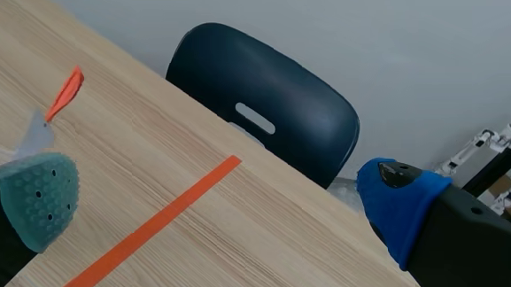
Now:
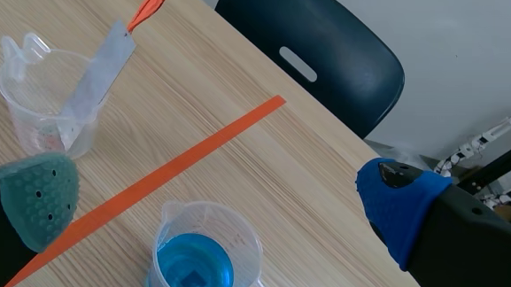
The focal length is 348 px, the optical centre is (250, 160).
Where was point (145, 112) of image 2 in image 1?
[88, 193]
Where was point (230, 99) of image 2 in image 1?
[182, 167]
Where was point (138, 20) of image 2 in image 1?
[57, 109]
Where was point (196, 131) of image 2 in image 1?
[145, 207]
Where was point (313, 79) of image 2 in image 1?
[272, 131]
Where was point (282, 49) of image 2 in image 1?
[237, 105]
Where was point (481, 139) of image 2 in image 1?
[450, 164]
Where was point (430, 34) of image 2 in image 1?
[384, 72]
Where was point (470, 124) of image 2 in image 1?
[436, 152]
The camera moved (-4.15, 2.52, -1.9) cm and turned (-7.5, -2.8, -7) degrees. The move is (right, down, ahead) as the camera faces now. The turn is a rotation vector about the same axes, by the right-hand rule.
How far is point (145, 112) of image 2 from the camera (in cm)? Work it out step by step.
In image 1: (88, 193)
Lens distortion: small
Without the rotation = (88, 193) rotated by (7.5, 2.8, 7) degrees = (108, 129)
Disparity in x = 108 - 145 = -37 px
Pixels from centre = 108 - 250 = -142 px
Depth = (focal length * move right - pixels from centre * move ahead) / disparity = (348 * (-4.15) - (-142) * (-1.9)) / (-37) = (-1444.2 - 269.8) / (-37) = -1714 / (-37) = 46.3 cm
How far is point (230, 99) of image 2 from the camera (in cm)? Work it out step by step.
In image 1: (182, 167)
Lens distortion: small
Without the rotation = (182, 167) rotated by (7.5, 2.8, 7) degrees = (201, 114)
Disparity in x = 201 - 230 = -29 px
Pixels from centre = 201 - 250 = -49 px
Depth = (focal length * move right - pixels from centre * move ahead) / disparity = (348 * (-4.15) - (-49) * (-1.9)) / (-29) = (-1444.2 - 93.1) / (-29) = -1537.3 / (-29) = 53.0 cm
